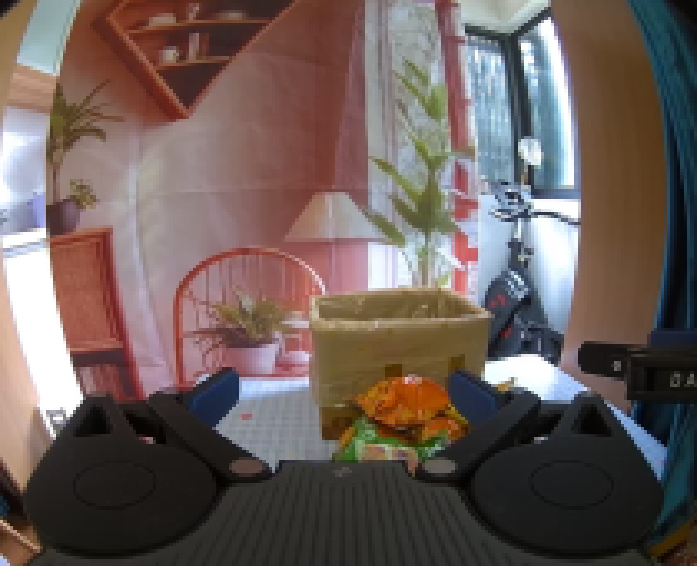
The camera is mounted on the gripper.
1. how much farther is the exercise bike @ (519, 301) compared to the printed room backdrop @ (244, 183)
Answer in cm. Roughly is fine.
Approximately 69 centimeters
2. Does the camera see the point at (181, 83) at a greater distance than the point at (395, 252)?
No
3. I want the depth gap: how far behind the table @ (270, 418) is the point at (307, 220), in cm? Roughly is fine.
Approximately 18 centimeters
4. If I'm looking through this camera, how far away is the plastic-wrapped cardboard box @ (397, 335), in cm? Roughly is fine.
Approximately 48 centimeters
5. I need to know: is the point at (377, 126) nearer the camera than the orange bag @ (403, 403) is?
No
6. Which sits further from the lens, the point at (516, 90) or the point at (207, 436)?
The point at (516, 90)
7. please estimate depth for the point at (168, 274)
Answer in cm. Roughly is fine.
Approximately 69 centimeters
